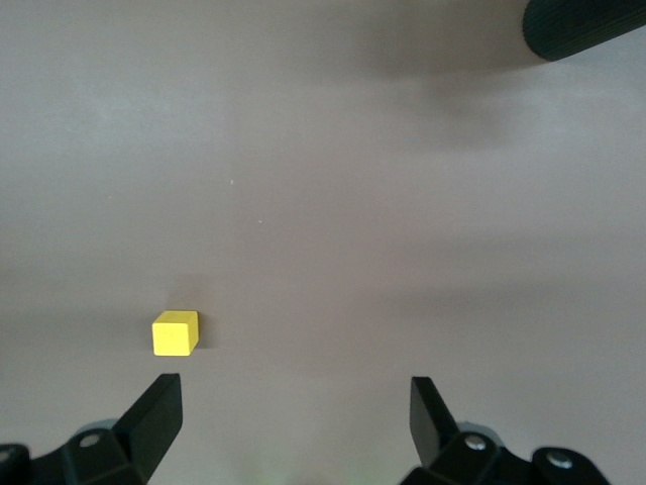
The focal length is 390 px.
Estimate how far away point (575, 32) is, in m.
0.43
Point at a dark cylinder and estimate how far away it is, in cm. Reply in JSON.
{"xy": [559, 27], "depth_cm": 44.5}
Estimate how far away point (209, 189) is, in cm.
54.9
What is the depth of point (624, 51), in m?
0.53
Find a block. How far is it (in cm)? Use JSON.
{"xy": [176, 330], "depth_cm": 54.4}
